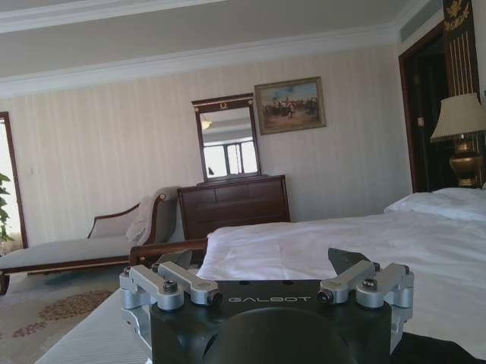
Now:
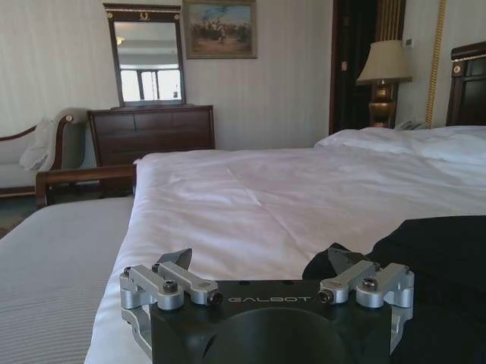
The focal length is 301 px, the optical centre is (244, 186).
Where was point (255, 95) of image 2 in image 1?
[327, 160]
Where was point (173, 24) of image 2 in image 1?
[247, 108]
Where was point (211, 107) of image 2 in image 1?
[283, 176]
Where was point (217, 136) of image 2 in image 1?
[291, 203]
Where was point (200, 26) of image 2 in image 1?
[271, 106]
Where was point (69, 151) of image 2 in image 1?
[162, 224]
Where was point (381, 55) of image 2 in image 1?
[454, 111]
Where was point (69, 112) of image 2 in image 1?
[163, 191]
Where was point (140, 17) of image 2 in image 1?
[220, 107]
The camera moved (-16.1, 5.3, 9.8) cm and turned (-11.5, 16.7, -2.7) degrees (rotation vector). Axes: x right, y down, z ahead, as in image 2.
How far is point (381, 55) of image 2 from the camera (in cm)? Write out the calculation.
Same point in image 1: (454, 111)
Lens distortion: small
With the camera's turn undone = (454, 111) rotated by (11.5, -16.7, 2.7) degrees = (356, 66)
Disparity in x = 356 - 381 = -25 px
Pixels from centre = 356 - 244 = 112 px
Depth = (focal length * move right - pixels from centre * move ahead) / disparity = (301 * (-16.1) - 112 * 9.8) / (-25) = (-4846.1 - 1097.6) / (-25) = -5943.7 / (-25) = 237.7 cm
